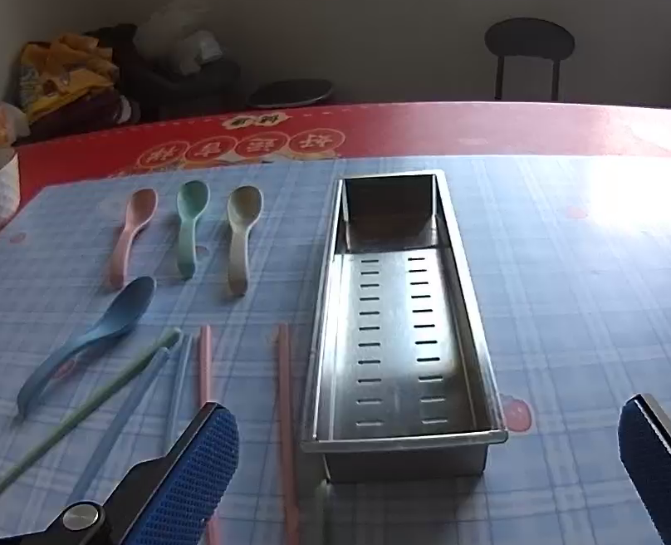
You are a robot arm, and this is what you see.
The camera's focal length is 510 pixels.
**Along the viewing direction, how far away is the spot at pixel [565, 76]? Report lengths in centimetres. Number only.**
131.5

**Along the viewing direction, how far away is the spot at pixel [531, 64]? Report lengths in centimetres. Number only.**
128.2

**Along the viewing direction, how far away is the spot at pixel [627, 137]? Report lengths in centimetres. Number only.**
58.7

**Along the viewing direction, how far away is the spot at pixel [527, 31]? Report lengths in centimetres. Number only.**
119.5

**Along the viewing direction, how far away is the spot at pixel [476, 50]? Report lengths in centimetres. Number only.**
131.2

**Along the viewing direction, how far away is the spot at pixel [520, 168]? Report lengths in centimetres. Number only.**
53.0

